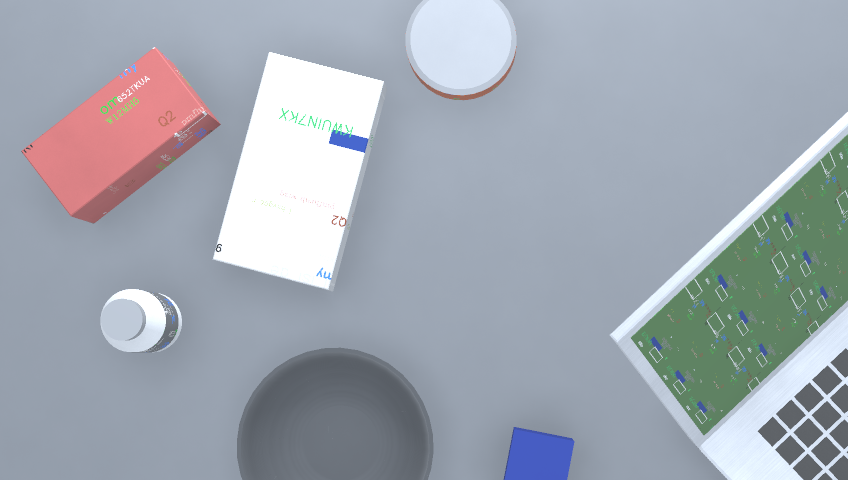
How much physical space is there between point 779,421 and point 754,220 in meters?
0.228

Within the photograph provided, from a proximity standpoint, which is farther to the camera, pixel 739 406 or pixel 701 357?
pixel 739 406

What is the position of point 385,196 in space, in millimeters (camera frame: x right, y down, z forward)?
(-30, -34, 1350)

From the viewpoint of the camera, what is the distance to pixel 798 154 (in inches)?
52.70

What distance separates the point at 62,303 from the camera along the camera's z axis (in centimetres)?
135.5

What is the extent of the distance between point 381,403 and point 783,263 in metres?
0.326

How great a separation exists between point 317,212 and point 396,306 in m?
0.099

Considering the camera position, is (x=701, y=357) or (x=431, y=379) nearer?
(x=701, y=357)

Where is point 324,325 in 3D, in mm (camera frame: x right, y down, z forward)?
(-77, 66, 1345)

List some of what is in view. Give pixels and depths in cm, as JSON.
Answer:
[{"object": "bottle", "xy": [140, 321], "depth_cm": 123.9}]

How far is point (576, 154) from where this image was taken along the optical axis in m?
1.346

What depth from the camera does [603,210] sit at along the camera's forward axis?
4.403 feet

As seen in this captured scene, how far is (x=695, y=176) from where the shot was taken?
134.1cm

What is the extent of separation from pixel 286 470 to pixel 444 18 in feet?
1.200

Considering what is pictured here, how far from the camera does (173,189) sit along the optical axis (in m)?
1.357

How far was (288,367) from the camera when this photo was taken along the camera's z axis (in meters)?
1.299

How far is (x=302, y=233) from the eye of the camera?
4.298 ft

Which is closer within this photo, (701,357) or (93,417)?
(701,357)
